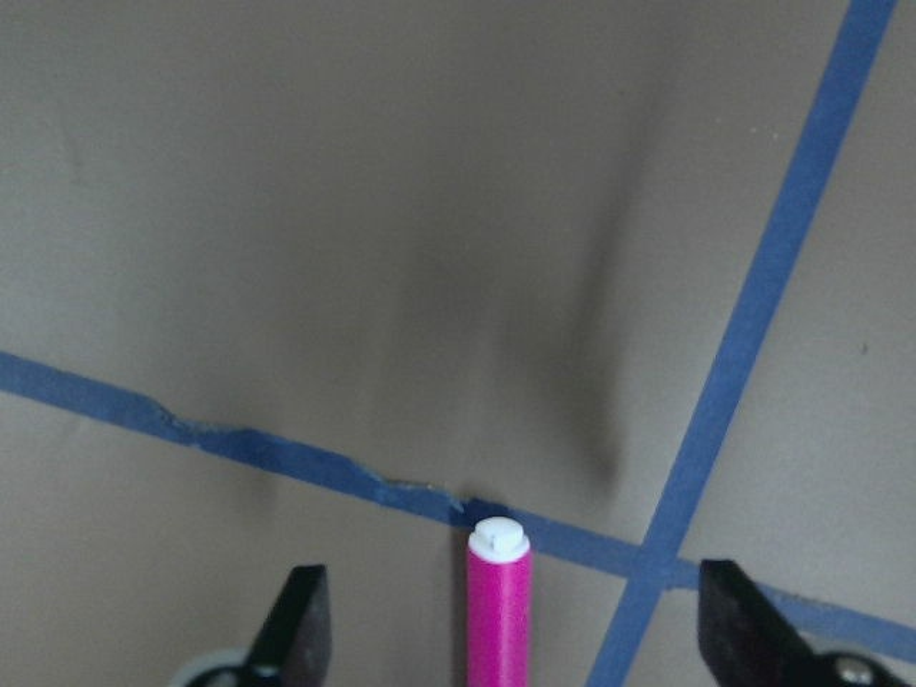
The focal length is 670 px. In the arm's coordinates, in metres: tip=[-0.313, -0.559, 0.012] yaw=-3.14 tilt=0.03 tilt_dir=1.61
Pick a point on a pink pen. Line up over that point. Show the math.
Pink pen: pixel (498, 608)
Where the gripper would land: (508, 576)
Gap right in the image ≈ -0.003 m
Gap up in the image ≈ -0.009 m
Image right, in the arm's axes = (cos(yaw), sin(yaw)) = (cos(-3.14), sin(-3.14)) = (-1.000, -0.002)
Image up, in the arm's axes = (-sin(yaw), cos(yaw)) = (0.002, -1.000)
Move = gap right × image right + gap up × image up = -0.003 × (-1.000, -0.002) + (-0.009) × (0.002, -1.000) = (0.003, 0.009) m
Target = tip + move = (-0.313, -0.559) + (0.003, 0.009) = (-0.310, -0.550) m
Length of the move = √(0.003² + 0.009²) = 0.009 m
Lined up already (within 0.02 m)? 0.009 < 0.02, so yes
